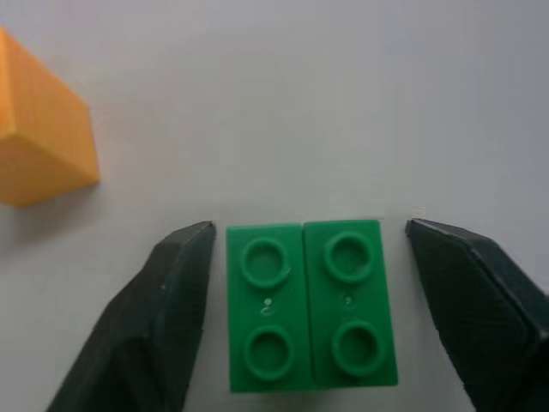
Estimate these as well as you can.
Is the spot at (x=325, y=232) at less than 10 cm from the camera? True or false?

true

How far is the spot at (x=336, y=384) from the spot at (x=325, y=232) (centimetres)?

Close to 3.3 cm.

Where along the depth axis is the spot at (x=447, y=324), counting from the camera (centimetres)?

That's 8.0 cm.

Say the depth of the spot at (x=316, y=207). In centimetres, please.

Approximately 10.6 cm.

